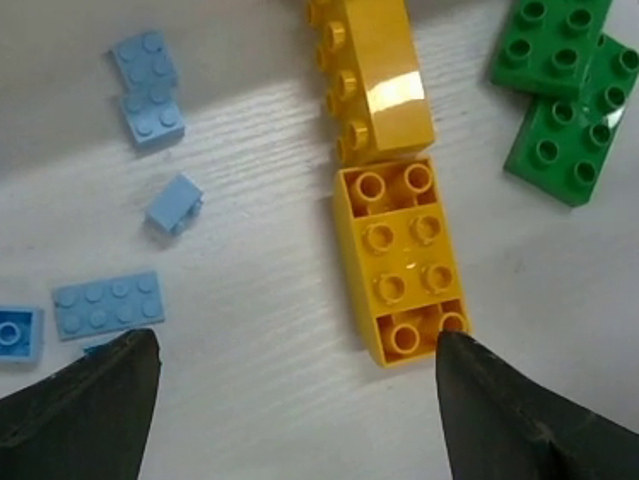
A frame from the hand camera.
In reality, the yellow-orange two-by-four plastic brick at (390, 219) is 3.5 cm wide.
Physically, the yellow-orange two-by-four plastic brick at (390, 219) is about 6.2 cm in length.
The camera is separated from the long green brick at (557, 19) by 23.4 cm.
